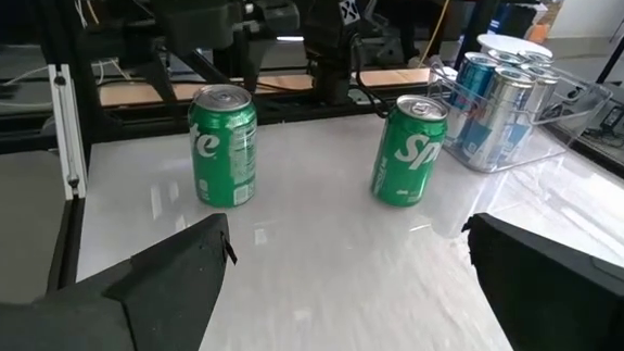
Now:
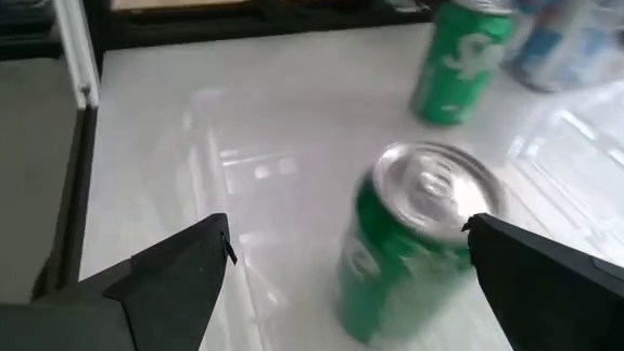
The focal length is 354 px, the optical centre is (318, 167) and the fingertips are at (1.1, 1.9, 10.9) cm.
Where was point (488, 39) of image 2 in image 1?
[428, 138]
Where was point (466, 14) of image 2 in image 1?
[408, 119]
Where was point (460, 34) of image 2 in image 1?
[405, 134]
